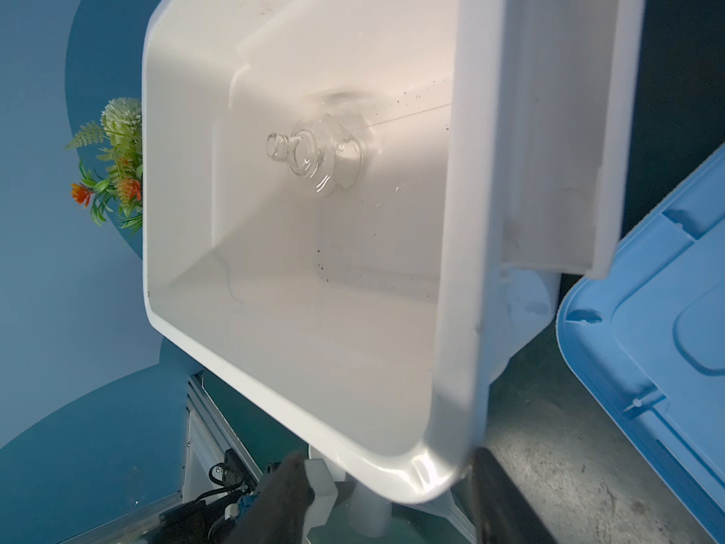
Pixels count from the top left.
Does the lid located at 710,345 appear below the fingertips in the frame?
Nope.
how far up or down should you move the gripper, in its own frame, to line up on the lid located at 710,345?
2.3 cm down.
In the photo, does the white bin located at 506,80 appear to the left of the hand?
Nope.
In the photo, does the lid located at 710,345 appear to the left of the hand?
Nope.
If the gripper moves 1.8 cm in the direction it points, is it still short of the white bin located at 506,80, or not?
Yep.
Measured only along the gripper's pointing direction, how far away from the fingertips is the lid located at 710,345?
Roughly 7.9 cm.
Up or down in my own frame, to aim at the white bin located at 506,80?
Up.
